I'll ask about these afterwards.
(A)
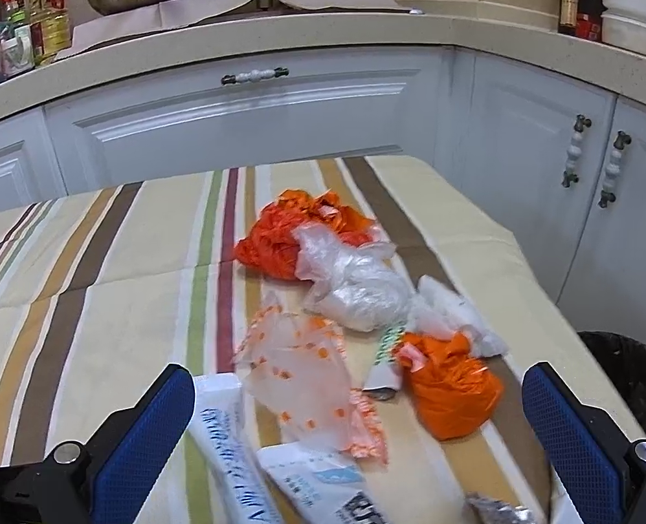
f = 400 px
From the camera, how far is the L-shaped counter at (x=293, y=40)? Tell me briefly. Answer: Estimated at 0.616 metres.
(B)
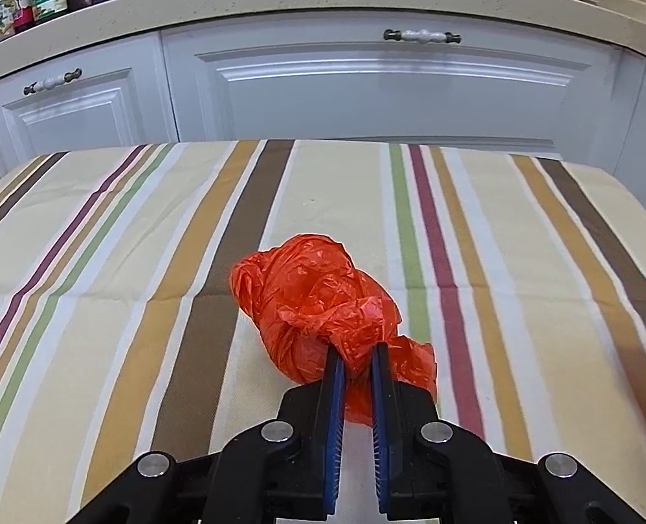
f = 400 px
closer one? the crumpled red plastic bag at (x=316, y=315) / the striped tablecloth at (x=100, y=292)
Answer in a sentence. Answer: The crumpled red plastic bag is closer.
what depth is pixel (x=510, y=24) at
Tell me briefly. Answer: Approximately 0.503 metres.
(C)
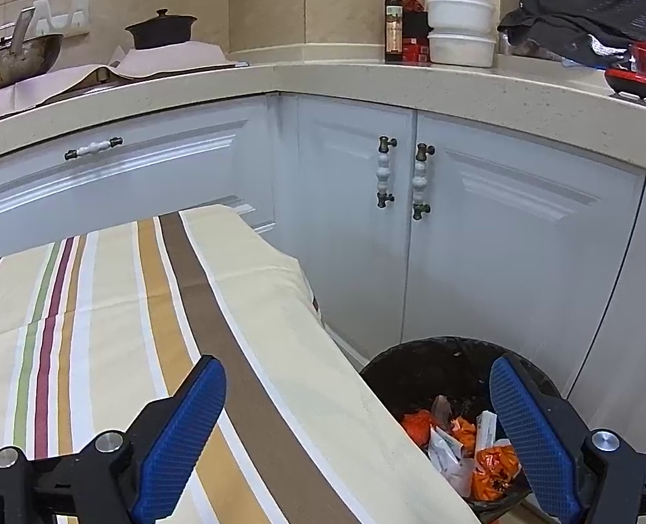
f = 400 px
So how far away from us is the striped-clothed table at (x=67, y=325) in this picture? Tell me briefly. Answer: Maybe 0.310 metres.
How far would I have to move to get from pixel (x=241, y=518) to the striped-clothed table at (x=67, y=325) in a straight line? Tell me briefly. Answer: Straight line: 0.248 metres.
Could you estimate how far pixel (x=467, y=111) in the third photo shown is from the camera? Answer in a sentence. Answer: It's about 0.452 metres away.
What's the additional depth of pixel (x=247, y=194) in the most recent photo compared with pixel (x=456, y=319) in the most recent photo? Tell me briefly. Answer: Around 0.282 metres, I think.
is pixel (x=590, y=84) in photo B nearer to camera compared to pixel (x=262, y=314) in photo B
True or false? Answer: False.
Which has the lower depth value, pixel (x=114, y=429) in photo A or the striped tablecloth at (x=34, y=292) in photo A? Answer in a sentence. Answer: Pixel (x=114, y=429) in photo A is nearer.
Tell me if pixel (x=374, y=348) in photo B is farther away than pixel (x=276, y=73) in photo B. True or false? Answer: False.
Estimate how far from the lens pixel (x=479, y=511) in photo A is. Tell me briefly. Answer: Somewhere near 0.142 metres.
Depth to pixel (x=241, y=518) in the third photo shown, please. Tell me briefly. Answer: 0.169 metres from the camera.
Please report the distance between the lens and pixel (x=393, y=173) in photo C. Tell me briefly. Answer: Roughly 0.634 metres from the viewpoint.
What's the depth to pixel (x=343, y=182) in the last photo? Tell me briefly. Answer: Looks like 0.757 metres.
